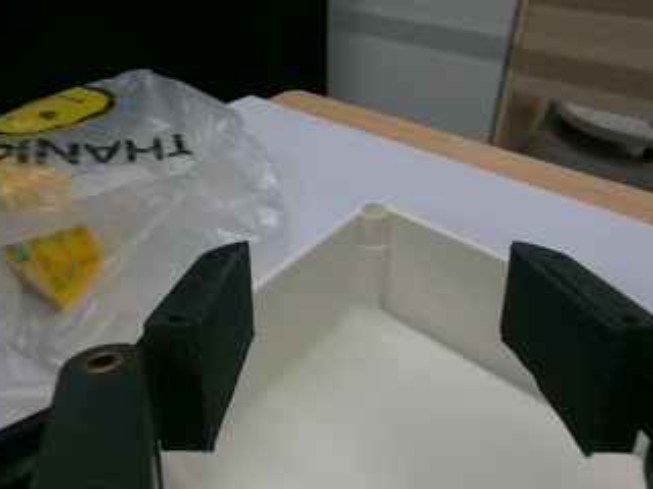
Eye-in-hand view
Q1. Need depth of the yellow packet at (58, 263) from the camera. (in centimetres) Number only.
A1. 31.1

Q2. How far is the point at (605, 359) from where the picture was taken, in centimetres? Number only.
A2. 6.9

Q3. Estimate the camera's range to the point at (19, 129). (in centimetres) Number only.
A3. 31.6

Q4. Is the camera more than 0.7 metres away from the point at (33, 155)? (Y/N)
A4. N

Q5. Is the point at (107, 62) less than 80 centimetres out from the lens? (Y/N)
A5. N

